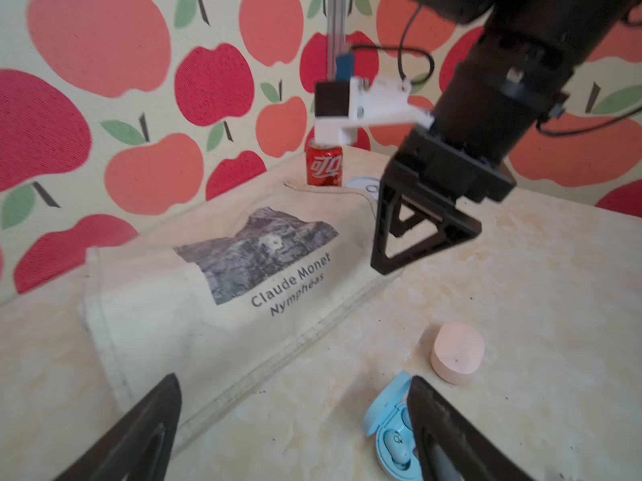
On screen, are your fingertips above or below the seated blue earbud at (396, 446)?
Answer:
In the picture, the fingertips are above the seated blue earbud at (396, 446).
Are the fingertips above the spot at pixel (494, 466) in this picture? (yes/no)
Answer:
Yes.
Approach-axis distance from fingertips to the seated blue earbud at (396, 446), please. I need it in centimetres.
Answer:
5.4 cm or so.
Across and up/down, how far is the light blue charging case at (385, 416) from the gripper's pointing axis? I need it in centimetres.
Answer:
Shift 7.6 cm to the right and 13.9 cm down.
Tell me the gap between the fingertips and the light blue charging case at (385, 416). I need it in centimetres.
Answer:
17.5 cm in a straight line.
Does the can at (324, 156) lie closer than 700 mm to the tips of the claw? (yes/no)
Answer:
yes
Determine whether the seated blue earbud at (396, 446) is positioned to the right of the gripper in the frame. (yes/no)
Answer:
yes
